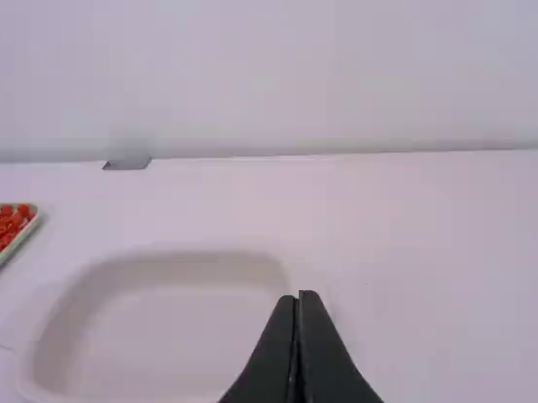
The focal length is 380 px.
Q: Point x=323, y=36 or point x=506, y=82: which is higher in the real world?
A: Point x=323, y=36.
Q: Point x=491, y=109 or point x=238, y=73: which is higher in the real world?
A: Point x=238, y=73.
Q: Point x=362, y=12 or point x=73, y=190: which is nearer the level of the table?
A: Point x=73, y=190.
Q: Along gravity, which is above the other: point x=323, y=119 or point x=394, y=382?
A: Point x=323, y=119.
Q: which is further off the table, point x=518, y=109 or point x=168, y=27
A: Point x=168, y=27.
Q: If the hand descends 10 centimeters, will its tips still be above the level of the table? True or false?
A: True.
